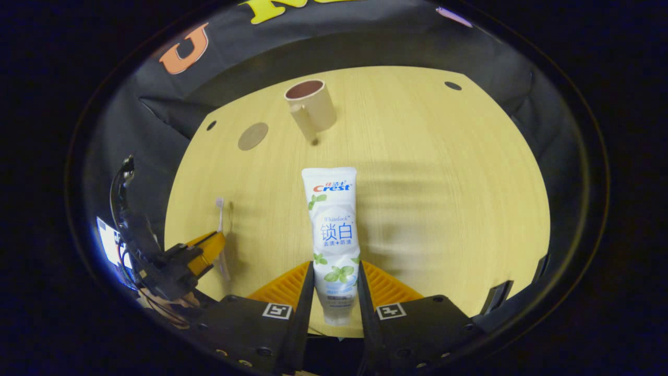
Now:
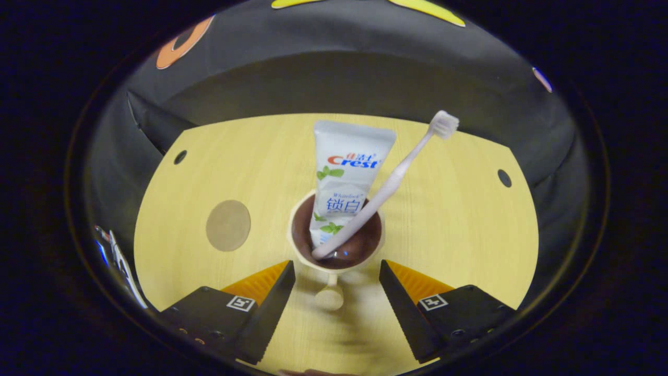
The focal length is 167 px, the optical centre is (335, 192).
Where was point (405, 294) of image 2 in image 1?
on the gripper
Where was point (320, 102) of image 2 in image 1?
hidden
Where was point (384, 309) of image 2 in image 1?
hidden
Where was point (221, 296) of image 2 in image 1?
on the gripper
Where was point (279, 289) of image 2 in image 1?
on the gripper
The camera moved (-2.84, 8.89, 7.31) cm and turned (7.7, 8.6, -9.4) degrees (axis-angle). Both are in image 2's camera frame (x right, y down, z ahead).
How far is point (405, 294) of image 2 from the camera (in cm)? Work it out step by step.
Same point in image 1: it moves with the camera, so can't triangulate
Depth ≈ 8.2 cm
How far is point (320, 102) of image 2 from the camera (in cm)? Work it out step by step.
Same point in image 1: hidden, so can't triangulate
Depth ≈ 32.6 cm
